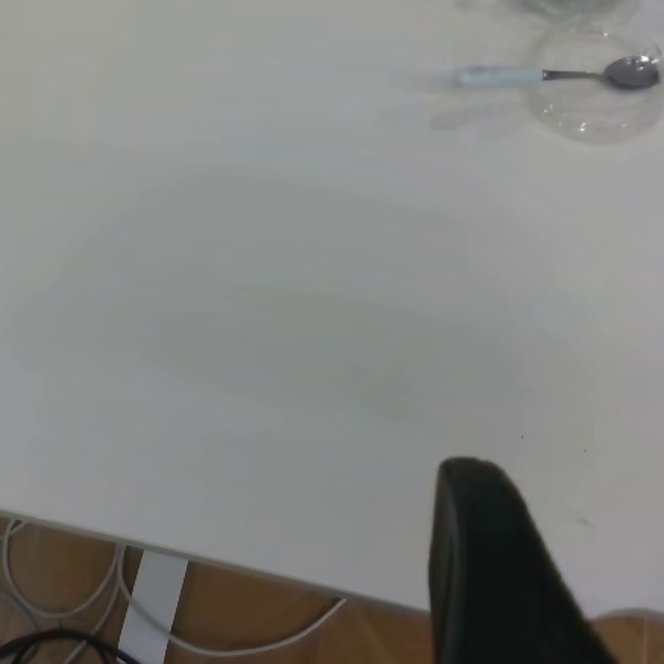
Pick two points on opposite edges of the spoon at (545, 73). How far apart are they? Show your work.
Physical size ≈ 12.4 cm
Edge pixels: (455, 73), (660, 73)
Size in pixels = 660 − 455 = 205 px
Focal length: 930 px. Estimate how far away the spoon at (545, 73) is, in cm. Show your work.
Distance = focal length × physical size / size in pixels = 930 × 12.4 / 205 = 56.3 cm
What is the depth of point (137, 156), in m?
0.565
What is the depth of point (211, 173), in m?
0.559
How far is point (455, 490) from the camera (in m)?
0.114
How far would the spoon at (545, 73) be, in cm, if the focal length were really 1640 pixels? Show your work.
Distance = focal length × physical size / size in pixels = 1640 × 12.4 / 205 = 99.2 cm
